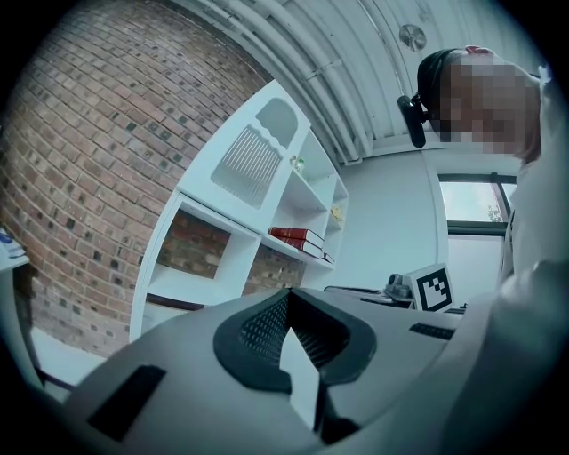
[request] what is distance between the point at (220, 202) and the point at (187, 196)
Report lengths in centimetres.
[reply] It comes to 8.7 cm.
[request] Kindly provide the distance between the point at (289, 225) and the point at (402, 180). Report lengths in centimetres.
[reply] Looks like 127.5 cm.
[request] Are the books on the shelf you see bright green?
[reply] No, they have red covers.
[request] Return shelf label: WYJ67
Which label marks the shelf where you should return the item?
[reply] The item should go to the shelf labelled WYJ67.
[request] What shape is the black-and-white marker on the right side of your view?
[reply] The marker is square.
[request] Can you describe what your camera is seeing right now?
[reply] I see a tilted fisheye view of a room with a brick wall, a white shelving unit, a grey surface in front, and a person in white on the right whose face is blurred out.
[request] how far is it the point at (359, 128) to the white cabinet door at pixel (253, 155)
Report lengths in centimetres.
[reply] Roughly 120.5 cm.
